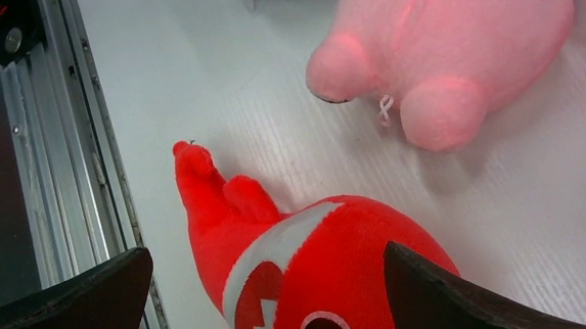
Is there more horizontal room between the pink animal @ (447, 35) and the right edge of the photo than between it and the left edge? no
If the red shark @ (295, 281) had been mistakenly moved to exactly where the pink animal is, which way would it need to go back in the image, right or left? left
